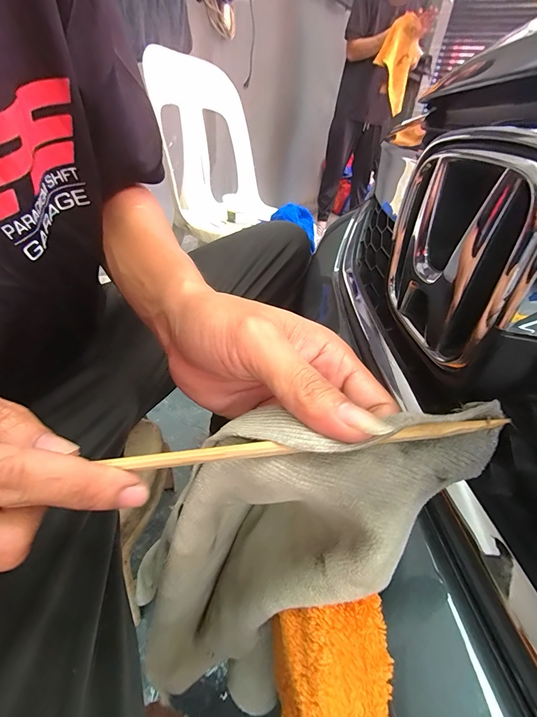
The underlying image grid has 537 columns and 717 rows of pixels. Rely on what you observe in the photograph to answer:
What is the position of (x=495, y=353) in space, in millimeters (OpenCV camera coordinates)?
(123, -3, 182)

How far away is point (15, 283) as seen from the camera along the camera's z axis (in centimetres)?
22.9

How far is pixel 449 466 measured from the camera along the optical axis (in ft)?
0.462

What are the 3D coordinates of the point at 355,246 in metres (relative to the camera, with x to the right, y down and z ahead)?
(0.137, -0.175, 0.528)

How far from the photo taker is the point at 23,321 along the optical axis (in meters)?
0.244

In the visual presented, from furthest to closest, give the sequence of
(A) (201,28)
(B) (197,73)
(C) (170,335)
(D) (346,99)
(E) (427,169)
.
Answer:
1. (D) (346,99)
2. (A) (201,28)
3. (B) (197,73)
4. (E) (427,169)
5. (C) (170,335)

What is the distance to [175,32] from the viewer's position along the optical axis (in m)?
1.079

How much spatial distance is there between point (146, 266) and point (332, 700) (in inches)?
10.57

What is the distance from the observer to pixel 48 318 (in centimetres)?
27.2

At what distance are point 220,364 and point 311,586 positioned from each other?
121mm

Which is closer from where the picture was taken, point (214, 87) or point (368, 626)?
point (368, 626)

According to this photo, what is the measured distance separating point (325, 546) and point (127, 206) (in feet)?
1.027

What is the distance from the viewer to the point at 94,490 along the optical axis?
0.440 ft

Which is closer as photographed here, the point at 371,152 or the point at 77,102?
the point at 77,102

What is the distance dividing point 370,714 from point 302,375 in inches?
5.79

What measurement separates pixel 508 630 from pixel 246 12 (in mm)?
2039

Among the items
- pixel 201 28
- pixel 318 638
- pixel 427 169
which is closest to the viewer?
pixel 318 638

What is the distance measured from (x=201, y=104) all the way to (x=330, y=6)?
168.4cm

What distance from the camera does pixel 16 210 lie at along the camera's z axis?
21.0 cm

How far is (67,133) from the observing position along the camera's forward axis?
224 mm

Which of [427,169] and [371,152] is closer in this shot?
[427,169]

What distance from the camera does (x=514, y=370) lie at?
17.7 cm

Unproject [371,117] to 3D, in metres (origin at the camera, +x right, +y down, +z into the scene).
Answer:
(0.548, -1.287, 1.799)
